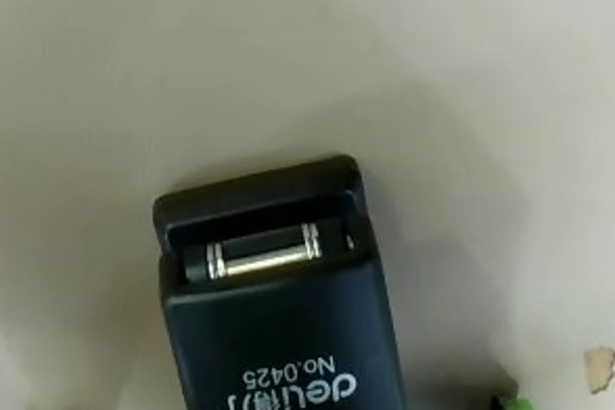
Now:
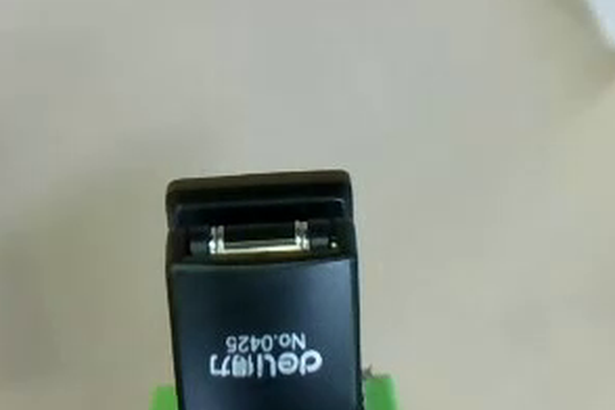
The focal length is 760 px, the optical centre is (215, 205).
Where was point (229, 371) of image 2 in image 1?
moved
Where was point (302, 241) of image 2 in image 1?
moved
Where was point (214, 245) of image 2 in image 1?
moved
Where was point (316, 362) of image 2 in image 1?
moved
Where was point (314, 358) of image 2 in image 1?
moved
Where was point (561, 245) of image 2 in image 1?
out of view
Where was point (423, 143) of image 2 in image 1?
out of view
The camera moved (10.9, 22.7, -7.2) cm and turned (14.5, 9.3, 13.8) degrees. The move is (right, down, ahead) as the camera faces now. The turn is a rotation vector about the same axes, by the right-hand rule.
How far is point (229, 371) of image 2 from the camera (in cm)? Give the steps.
Same point in image 1: it moved, so can't triangulate
Depth by eye ≈ 11.0 cm
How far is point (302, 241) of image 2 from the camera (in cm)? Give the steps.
Same point in image 1: it moved, so can't triangulate
Depth by eye ≈ 11.2 cm
